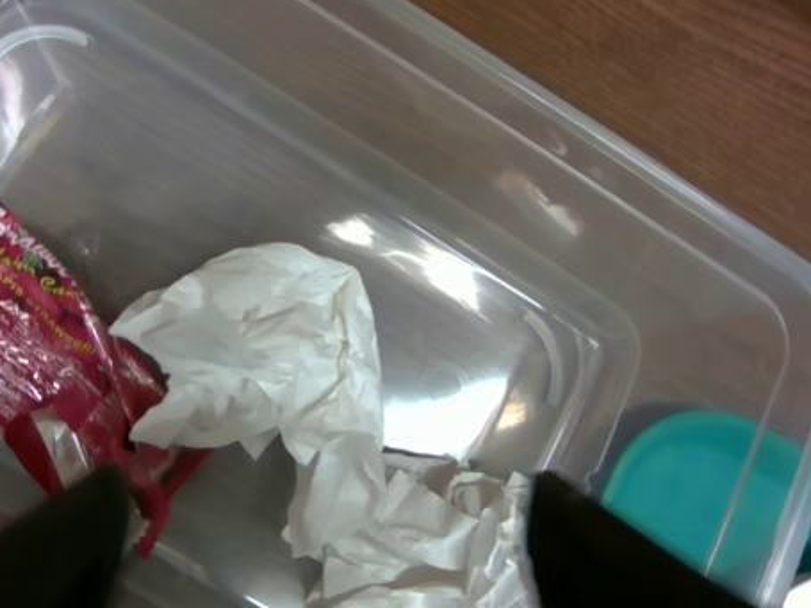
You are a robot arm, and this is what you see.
- gripper tip distance to the white napkin near (x=253, y=330) (mm): 107
